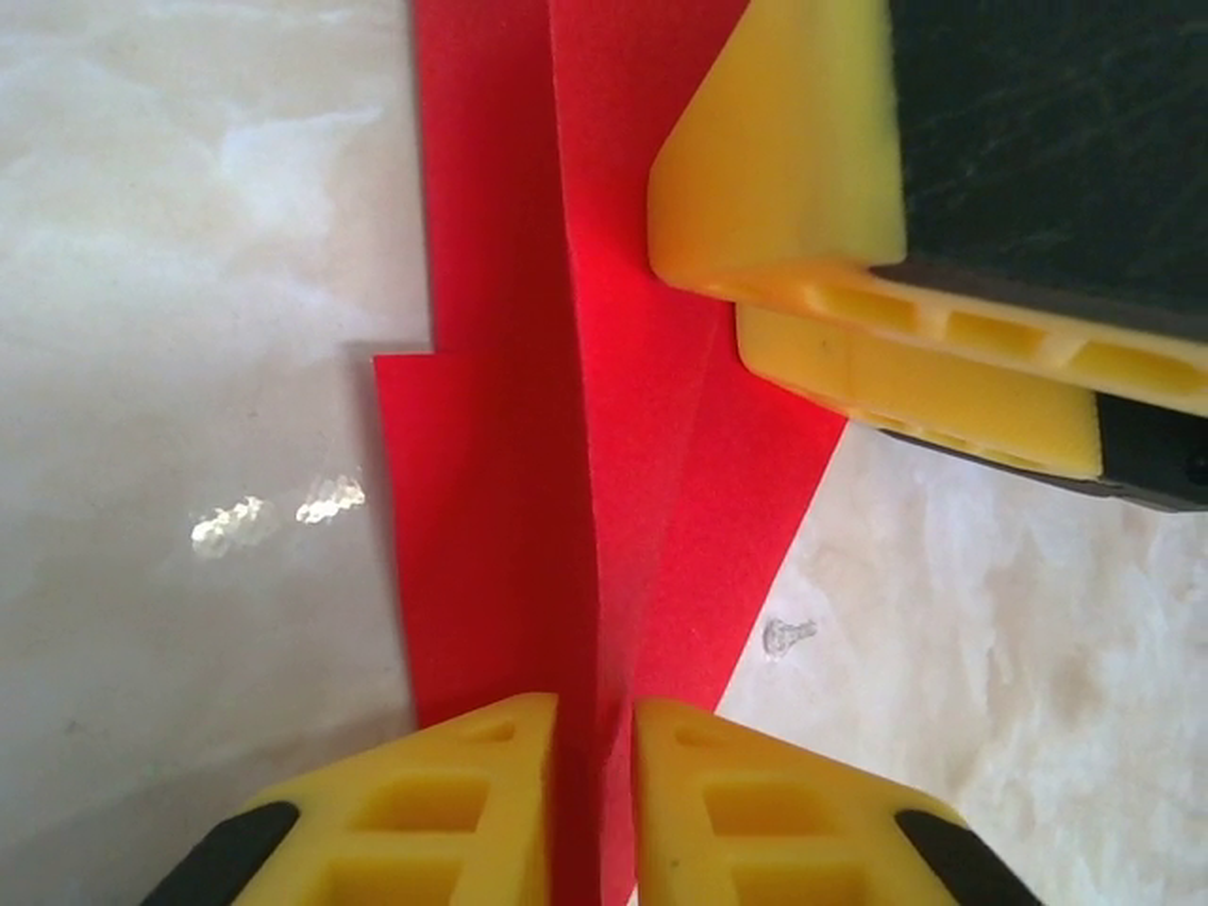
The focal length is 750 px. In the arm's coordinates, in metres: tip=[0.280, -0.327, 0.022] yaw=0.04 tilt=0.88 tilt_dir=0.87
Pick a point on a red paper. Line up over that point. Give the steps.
Red paper: pixel (606, 486)
Going straight down, the gripper lands at: (596, 729)
Offset right in the picture ≈ 0.004 m
Offset up in the picture ≈ 0.032 m
Picture right, in the arm's axes = (cos(yaw), sin(yaw)) = (cos(0.04), sin(0.04)) = (0.999, 0.040)
Picture up, in the arm's axes = (-sin(yaw), cos(yaw)) = (-0.040, 0.999)
Move = offset right · picture right + offset up · picture up = 0.004 · (0.999, 0.040) + 0.032 · (-0.040, 0.999) = (0.003, 0.032) m
New position = tip + move = (0.280, -0.327) + (0.003, 0.032) = (0.283, -0.295) m
Distance to move = √(0.003² + 0.032²) = 0.032 m
Lined up before the move (within 0.02 m)? 0.032 ≥ 0.02, so no
